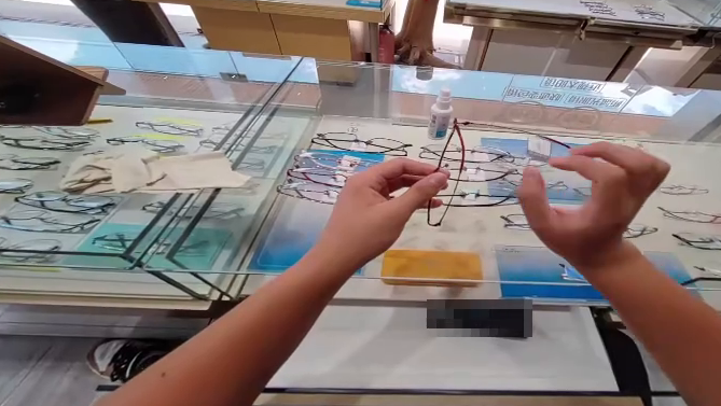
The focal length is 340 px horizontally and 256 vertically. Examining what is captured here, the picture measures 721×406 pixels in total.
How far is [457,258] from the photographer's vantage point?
1.913 feet

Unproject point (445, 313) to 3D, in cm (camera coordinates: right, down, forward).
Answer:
(14.1, 22.5, 59.0)

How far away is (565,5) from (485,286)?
6.918 ft

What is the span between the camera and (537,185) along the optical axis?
24.8cm

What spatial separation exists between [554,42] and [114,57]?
13.860 feet

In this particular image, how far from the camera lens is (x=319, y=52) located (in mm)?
1870

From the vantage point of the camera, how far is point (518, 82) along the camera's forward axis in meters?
2.457

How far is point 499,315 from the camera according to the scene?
0.583 m

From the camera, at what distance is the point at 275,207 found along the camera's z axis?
691mm

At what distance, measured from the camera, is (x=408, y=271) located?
57.1cm

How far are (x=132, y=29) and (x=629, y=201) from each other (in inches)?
110.27

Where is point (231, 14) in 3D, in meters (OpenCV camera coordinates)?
(-0.698, -1.314, 1.688)

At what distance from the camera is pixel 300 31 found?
5.530 ft

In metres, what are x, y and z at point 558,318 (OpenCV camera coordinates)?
(0.338, 0.258, 0.596)

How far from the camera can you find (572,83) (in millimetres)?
2584
